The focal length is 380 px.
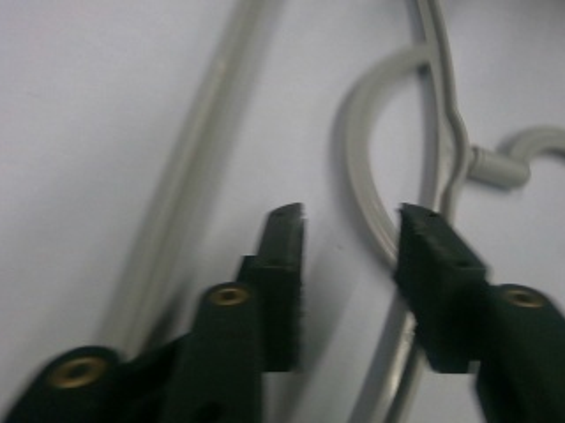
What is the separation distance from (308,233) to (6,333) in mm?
97

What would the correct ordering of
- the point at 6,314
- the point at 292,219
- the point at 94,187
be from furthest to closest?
the point at 94,187
the point at 6,314
the point at 292,219

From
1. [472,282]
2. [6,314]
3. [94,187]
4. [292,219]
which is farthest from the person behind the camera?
[94,187]

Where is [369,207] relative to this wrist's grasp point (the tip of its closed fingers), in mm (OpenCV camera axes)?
(15, -9, 37)

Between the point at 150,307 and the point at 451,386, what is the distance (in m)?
0.103

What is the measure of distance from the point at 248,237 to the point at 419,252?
6.9cm

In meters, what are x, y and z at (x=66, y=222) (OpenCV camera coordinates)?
(-0.072, 0.004, 0.135)

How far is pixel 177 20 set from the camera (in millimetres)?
179

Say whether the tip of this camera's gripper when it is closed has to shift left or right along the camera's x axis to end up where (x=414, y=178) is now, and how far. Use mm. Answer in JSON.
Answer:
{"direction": "right", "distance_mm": 35}

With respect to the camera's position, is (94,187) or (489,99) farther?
(489,99)

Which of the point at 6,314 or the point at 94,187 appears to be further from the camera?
the point at 94,187

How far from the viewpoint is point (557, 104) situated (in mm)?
187

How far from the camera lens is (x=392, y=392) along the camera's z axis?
0.400 feet

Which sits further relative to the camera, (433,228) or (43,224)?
(43,224)

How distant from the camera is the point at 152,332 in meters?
0.123

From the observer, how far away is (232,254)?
13.6 centimetres

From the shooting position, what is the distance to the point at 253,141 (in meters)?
0.156

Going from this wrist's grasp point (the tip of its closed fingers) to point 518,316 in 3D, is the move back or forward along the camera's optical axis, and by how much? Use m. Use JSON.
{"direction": "back", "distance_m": 0.050}

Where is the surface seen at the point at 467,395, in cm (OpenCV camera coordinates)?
(6.2, 6.3, 12.4)

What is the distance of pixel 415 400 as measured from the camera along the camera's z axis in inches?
4.79

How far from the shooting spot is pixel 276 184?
14.9 centimetres

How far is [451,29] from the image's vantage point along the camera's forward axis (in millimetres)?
201

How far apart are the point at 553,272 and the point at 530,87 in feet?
0.335

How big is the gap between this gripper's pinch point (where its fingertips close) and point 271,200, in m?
0.044

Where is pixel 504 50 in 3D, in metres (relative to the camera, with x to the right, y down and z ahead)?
(0.122, -0.089, 0.199)

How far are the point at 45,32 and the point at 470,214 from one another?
19.3cm

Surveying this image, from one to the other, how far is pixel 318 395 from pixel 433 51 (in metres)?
0.171
